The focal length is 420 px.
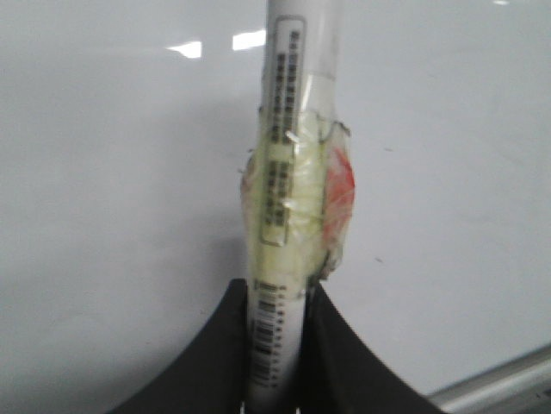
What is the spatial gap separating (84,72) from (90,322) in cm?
8.6

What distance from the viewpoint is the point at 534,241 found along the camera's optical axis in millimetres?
200

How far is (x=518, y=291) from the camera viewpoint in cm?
20.5

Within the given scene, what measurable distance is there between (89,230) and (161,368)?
60 mm

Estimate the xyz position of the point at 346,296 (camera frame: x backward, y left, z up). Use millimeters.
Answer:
(-180, -30, -45)

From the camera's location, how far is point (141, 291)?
0.156 metres

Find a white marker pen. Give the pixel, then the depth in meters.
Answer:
[293,172], 0.080 meters

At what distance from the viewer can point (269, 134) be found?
0.082 m

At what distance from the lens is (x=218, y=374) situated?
0.233 feet

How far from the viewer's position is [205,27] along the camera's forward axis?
14.1 cm

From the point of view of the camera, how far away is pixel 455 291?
7.68 inches

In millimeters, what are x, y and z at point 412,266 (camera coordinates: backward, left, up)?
(-185, -59, -33)

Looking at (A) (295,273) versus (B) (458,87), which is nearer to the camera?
(A) (295,273)

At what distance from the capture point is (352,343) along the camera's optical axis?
0.271 ft

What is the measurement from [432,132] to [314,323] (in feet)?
0.368

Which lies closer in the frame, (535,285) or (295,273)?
(295,273)

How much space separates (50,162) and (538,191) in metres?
0.200

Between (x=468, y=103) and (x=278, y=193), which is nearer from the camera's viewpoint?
(x=278, y=193)
